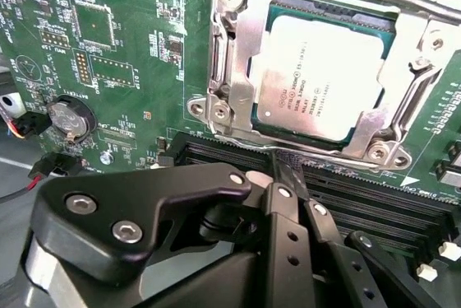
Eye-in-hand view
Q: Determine the physical width of the metal cover @ (322, 66).
A: 4.3 centimetres
Q: From the board @ (127, 53), how far is the metal cover @ (322, 66)?
A: 8.2 centimetres
